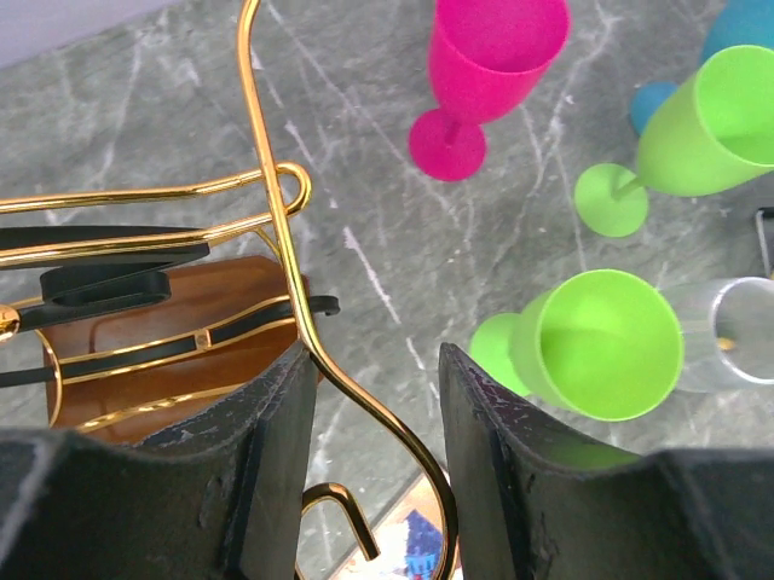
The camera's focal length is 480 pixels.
Reading the image from its top edge downward, does the lime green goblet @ x=708, y=139 come after the pink goblet @ x=492, y=47?
=> Yes.
Trading the positions of the pink goblet @ x=492, y=47 and the lime green goblet @ x=708, y=139, which of them, the pink goblet @ x=492, y=47 or the lime green goblet @ x=708, y=139, moves to the right?
=> The pink goblet.
If a tool sweeps the lime green goblet @ x=708, y=139 leftward in the camera image, does the lime green goblet @ x=708, y=139 get closer to the pink goblet @ x=492, y=47?
=> Yes.
